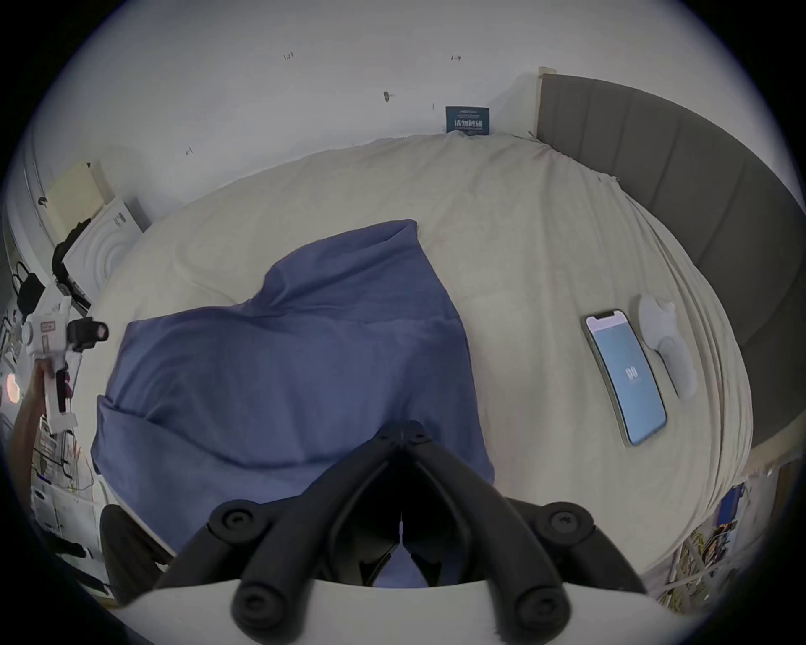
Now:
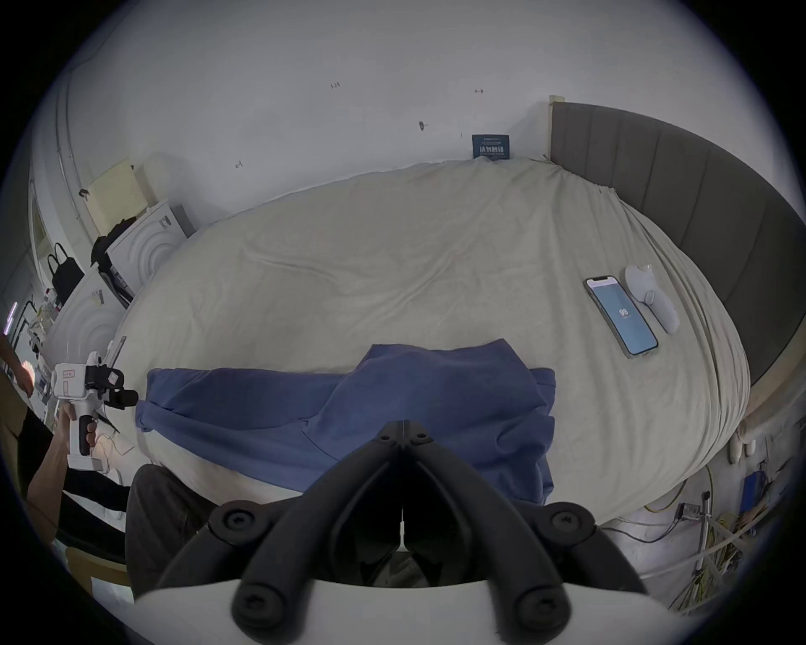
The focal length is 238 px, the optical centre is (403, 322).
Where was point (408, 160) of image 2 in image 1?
[370, 136]
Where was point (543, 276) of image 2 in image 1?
[522, 314]
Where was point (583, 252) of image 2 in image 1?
[582, 269]
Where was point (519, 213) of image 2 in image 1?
[495, 204]
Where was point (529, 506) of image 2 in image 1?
on the gripper
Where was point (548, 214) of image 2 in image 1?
[535, 207]
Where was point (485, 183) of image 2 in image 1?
[454, 162]
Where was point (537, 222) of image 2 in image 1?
[520, 219]
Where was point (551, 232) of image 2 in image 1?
[538, 235]
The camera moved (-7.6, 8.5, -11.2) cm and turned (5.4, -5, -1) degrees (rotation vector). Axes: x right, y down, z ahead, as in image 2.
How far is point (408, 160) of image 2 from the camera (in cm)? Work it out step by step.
Same point in image 1: (370, 136)
Lens distortion: too large to triangulate
Depth ≈ 95.8 cm
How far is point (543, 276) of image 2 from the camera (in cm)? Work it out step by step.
Same point in image 1: (522, 314)
Lens distortion: too large to triangulate
Depth ≈ 32.2 cm
